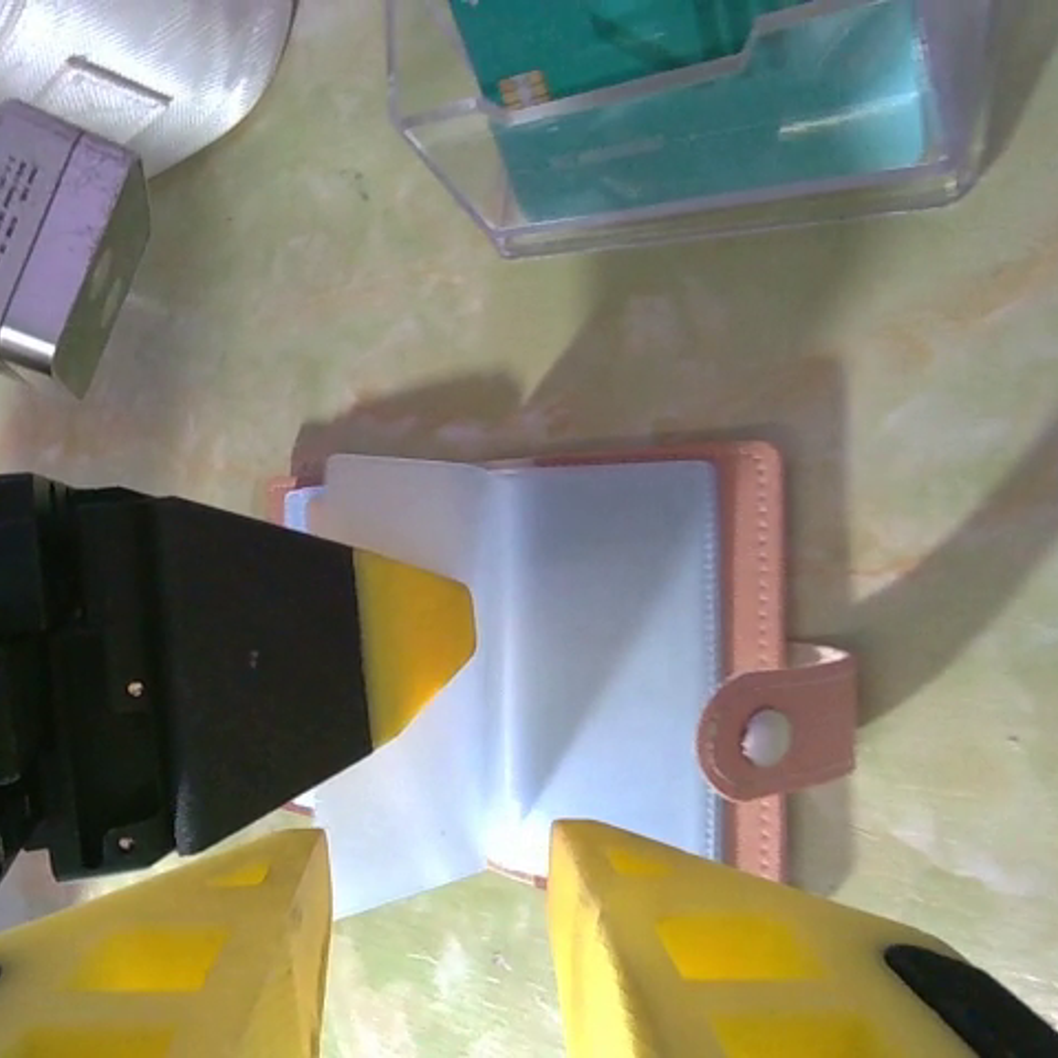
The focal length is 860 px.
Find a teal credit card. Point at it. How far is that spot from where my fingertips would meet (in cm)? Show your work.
Where the fingertips would meet: at (439, 866), depth: about 9.3 cm
Teal credit card: at (825, 100), depth: about 15.2 cm
Forward = object depth - fingertip depth = 15.2 - 9.3 = 5.9 cm
Right of the fingertips: about 7.0 cm
Down from the fingertips: about -11.4 cm
Straight-line distance = sqrt(forward^2 + right^2 + down^2) = sqrt(5.9^2 + 7.0^2 + (-11.4)^2) = 14.6 cm
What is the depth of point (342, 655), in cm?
14.6
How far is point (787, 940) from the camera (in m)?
0.068
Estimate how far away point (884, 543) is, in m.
0.163
